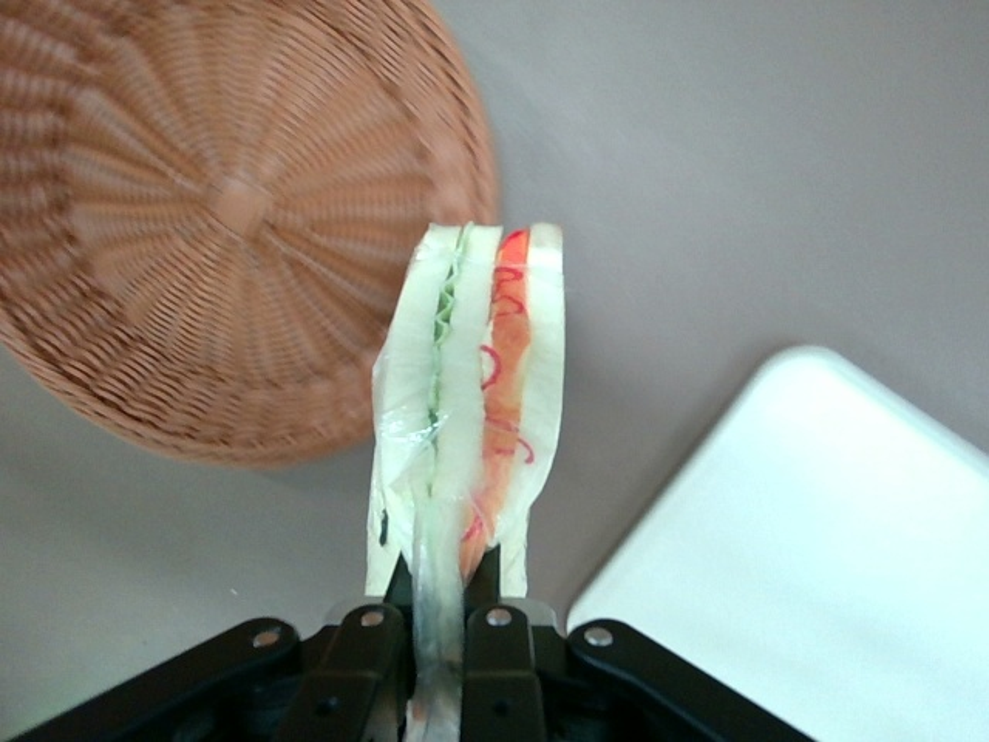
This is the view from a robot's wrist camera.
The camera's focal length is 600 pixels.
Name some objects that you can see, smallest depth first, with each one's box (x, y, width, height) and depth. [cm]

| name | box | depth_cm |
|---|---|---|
| brown wicker basket | [0, 0, 496, 467] | 35.2 |
| white cutting board | [567, 348, 422, 394] | 40.7 |

